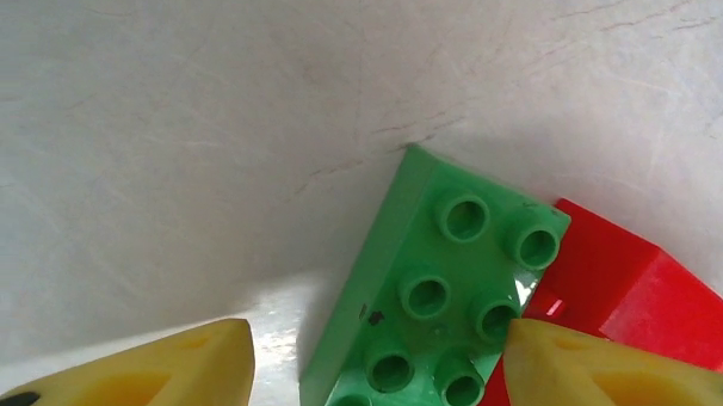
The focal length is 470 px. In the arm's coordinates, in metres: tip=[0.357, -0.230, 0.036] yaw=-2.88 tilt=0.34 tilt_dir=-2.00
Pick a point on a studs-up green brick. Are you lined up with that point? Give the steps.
Studs-up green brick: pixel (419, 297)
Where the gripper would land: (378, 344)
Gap right in the image: about 0.007 m
Gap up in the image: about 0.012 m
Image right, in the arm's axes = (cos(yaw), sin(yaw)) = (cos(-2.88), sin(-2.88)) = (-0.966, -0.259)
Image up, in the arm's axes = (-sin(yaw), cos(yaw)) = (0.259, -0.966)
Move = gap right * image right + gap up * image up = 0.007 * (-0.966, -0.259) + 0.012 * (0.259, -0.966) = (-0.004, -0.013) m
New position = tip + move = (0.357, -0.230) + (-0.004, -0.013) = (0.353, -0.243) m
Length of the move = sqrt((-0.004)^2 + (-0.013)^2) = 0.014 m
Lined up (within 0.02 m)? 0.014 < 0.02, so yes
